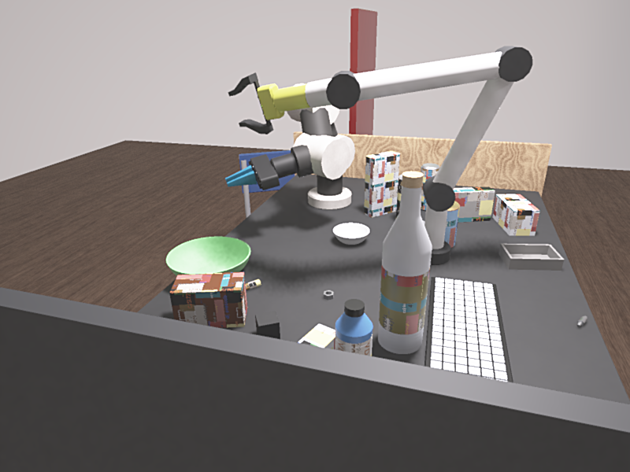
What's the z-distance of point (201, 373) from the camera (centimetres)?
Roughly 28.9 cm from the viewpoint.
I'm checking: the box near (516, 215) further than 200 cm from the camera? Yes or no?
no
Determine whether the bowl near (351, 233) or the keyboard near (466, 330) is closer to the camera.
It's the keyboard.
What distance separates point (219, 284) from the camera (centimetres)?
80.3 cm.
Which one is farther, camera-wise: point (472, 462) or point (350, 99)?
Probably point (350, 99).
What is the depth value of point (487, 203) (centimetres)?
Estimated at 122.4 cm.
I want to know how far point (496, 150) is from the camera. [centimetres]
I'd estimate 144.9 cm.
